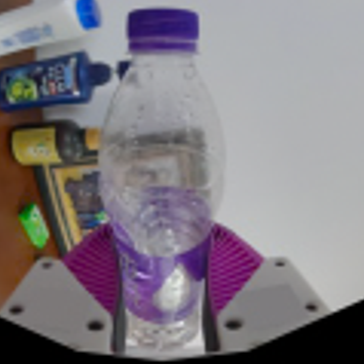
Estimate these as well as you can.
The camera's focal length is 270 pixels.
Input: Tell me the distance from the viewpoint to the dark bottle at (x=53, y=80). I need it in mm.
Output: Roughly 331 mm.
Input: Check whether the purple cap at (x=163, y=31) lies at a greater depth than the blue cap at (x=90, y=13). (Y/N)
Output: N
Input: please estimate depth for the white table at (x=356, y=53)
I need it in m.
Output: It's 0.485 m away.
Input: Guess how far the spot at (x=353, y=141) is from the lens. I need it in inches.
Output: About 22.7 in.
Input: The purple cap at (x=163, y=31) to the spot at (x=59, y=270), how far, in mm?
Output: Just about 101 mm.
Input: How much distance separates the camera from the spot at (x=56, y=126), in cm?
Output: About 38.5 cm from the camera.
